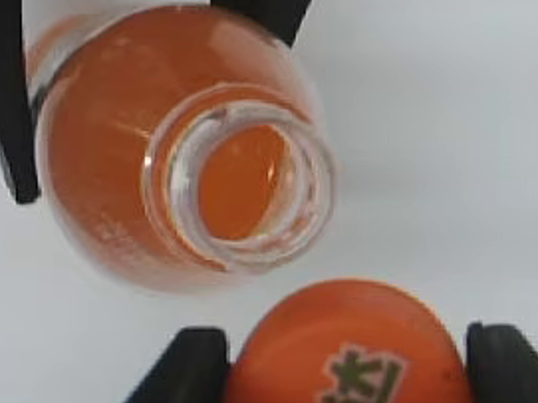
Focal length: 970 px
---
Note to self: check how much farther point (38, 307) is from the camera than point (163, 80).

19.6 centimetres

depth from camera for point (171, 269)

17.7 centimetres

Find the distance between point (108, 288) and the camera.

38.5 centimetres

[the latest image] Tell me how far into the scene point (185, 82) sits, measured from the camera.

18.3 centimetres

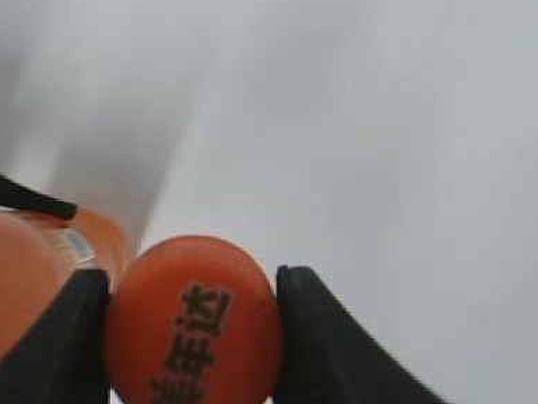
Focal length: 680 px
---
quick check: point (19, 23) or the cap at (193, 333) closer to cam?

the cap at (193, 333)

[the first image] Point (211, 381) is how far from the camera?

10.6 centimetres

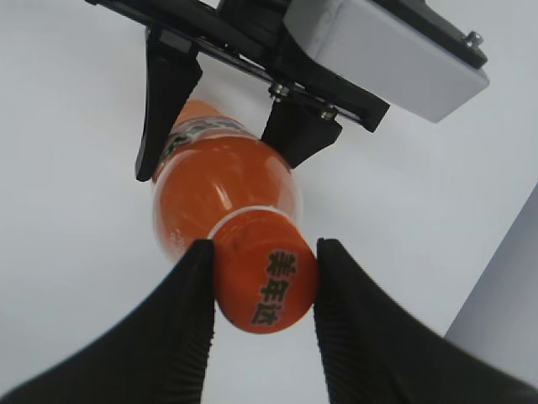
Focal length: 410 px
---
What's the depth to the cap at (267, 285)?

10.8 centimetres

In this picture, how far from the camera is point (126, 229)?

32.8 centimetres

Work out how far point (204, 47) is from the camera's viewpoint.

18.3 centimetres

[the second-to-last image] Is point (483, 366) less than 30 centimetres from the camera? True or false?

false

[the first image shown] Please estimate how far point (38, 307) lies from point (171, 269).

21.5 centimetres

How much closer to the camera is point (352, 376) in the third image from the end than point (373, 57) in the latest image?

2.3 centimetres

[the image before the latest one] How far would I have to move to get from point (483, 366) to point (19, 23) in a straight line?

33.1 centimetres

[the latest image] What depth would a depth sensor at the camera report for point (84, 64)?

29.2 centimetres

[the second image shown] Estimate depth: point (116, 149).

39.2 centimetres

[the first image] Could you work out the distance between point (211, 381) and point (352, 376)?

1.5 centimetres

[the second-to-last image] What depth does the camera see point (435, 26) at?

40.3 centimetres

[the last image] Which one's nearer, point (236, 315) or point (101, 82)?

point (236, 315)

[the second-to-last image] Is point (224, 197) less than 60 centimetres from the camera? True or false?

true

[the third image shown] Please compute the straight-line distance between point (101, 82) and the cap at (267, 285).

24.6 centimetres

